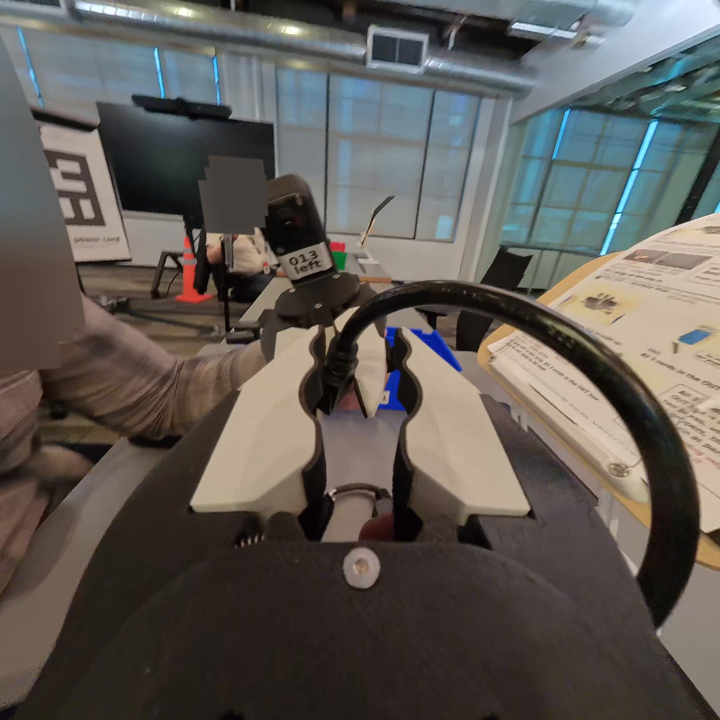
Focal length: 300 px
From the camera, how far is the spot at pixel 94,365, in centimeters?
35.1 cm or so.
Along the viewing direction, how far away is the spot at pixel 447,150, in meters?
The spot at pixel 447,150 sits about 4.739 m away.
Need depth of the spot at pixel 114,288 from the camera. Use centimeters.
Somewhere near 373.4 cm.
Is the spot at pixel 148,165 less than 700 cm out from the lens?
Yep
